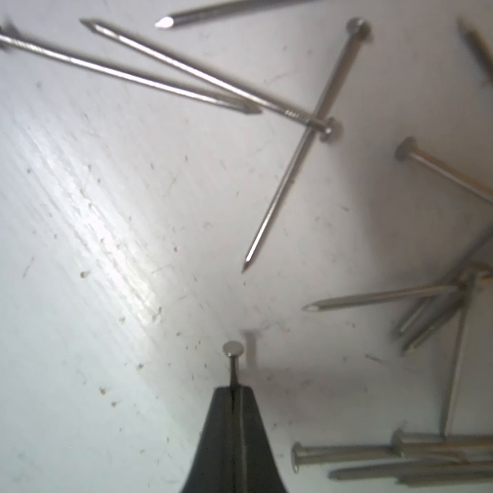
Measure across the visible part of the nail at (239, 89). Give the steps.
Physical size ≈ 7.5 cm
Opposite edges: (81, 19), (331, 130)
Apparent size = √((331 − 81)² + (130 − 19)²) = 274 px
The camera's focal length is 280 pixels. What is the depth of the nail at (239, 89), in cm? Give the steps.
Depth = focal length × physical size ÷ apparent size = 280 × 7.5 ÷ 274 = 7.7 cm
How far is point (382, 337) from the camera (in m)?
0.10
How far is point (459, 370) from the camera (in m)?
0.11
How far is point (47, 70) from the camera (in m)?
0.08
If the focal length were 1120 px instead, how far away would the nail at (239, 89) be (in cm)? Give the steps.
Depth = focal length × physical size ÷ apparent size = 1120 × 7.5 ÷ 274 = 30.7 cm
